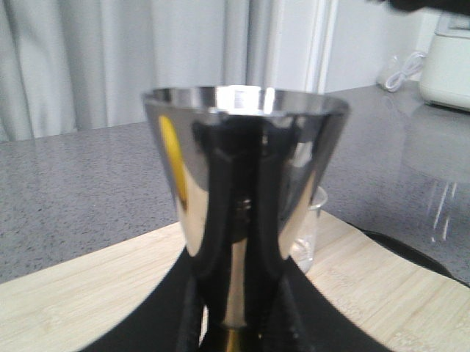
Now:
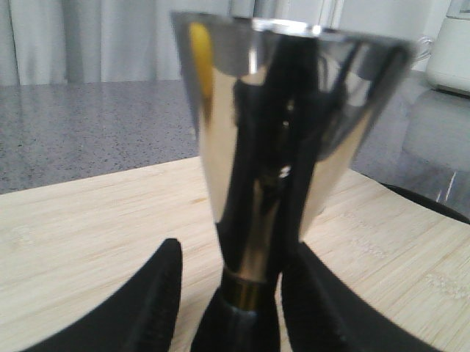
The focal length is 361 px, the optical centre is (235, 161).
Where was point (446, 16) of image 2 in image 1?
[435, 33]
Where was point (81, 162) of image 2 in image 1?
[94, 224]
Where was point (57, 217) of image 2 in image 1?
[79, 295]
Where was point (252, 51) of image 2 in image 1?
moved
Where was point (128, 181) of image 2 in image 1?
[137, 249]
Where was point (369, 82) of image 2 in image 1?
moved
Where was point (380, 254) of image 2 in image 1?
[357, 313]
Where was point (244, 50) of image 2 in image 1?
moved
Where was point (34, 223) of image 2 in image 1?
[60, 303]
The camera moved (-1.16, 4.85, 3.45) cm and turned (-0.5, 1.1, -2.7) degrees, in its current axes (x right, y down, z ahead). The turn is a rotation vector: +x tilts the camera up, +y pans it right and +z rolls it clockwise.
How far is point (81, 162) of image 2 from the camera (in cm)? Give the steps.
Same point in image 1: (94, 224)
Lens distortion: small
Corrected for the turn = (94, 224) rotated by (0.5, -1.1, 2.7) degrees = (83, 214)
Disparity in y = 214 - 162 = 52 px
Pixels from centre = 214 - 161 = 53 px
Depth = (focal length * move down - pixels from centre * move ahead) / disparity = (361 * 4.85 - 53 * 3.45) / 52 = (1750.85 - 182.85) / 52 = 1568 / 52 = 30.2 cm
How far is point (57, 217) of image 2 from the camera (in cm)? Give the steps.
Same point in image 1: (79, 295)
Lens distortion: small
Corrected for the turn = (79, 295) rotated by (0.5, -1.1, 2.7) degrees = (65, 285)
Disparity in y = 285 - 217 = 68 px
Pixels from centre = 285 - 161 = 124 px
Depth = (focal length * move down - pixels from centre * move ahead) / disparity = (361 * 4.85 - 124 * 3.45) / 68 = (1750.85 - 427.8) / 68 = 1323.05 / 68 = 19.5 cm
